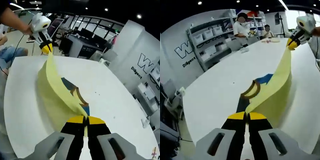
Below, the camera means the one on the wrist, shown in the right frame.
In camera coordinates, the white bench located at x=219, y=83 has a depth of 55.1 centimeters.
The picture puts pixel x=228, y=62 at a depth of 85.0 centimeters.
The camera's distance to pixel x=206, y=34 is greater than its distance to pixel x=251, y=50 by 58.6 centimeters.
